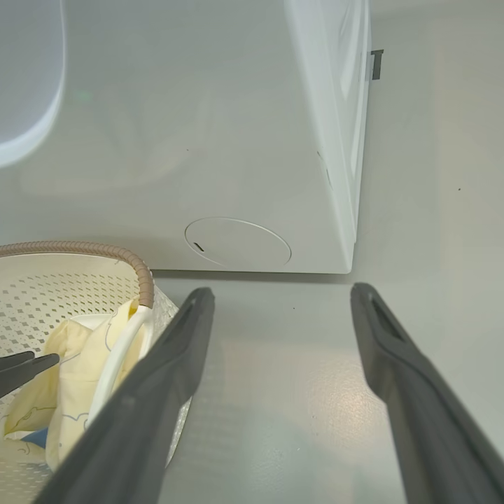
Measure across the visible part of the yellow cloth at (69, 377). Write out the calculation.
Physical size ≈ 16.3 cm
Edge pixels: (19, 461), (104, 321)
Size in the image = √((104 − 19)² + (461 − 321)²) = 164 px
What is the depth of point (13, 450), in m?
0.32
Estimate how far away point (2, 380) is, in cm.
27.5
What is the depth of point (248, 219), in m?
0.29
